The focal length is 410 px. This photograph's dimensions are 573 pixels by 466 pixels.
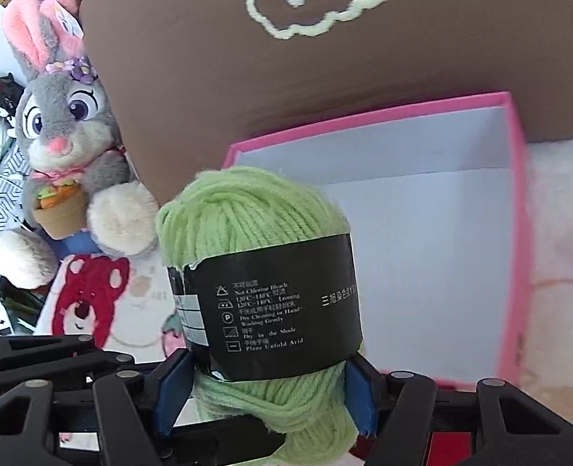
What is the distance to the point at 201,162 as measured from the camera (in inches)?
19.55

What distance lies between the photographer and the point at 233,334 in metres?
0.112

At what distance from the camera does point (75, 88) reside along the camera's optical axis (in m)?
0.562

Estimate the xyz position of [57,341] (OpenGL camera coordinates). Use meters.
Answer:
(-0.104, -0.048, -0.164)

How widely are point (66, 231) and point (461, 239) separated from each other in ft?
1.769

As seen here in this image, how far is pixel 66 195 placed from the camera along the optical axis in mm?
552

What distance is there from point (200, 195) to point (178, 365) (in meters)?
0.051

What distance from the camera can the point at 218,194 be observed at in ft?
0.406

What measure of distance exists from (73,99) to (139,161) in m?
0.159

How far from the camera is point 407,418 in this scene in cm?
7.3

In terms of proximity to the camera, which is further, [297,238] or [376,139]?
[376,139]

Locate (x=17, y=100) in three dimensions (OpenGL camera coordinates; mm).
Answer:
(-868, 453, -1107)

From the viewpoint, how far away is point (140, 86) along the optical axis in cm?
48.2

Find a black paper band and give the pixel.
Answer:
(272, 307)

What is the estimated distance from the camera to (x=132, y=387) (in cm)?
9.2

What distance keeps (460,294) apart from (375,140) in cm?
15.3

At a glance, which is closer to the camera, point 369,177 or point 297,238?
point 297,238

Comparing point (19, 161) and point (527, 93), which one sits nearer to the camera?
point (527, 93)
